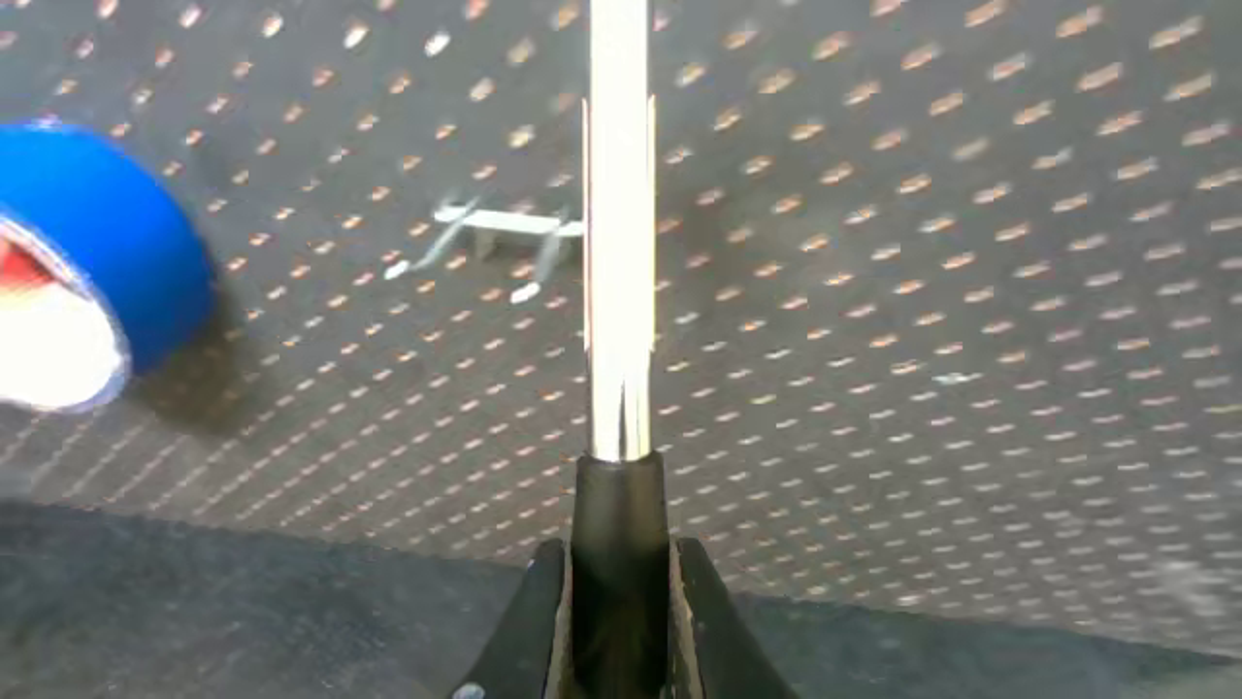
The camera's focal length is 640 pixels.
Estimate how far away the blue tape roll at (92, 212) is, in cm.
21.5
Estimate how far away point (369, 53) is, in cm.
19.6
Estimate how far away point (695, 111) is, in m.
0.197
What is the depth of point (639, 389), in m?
0.092
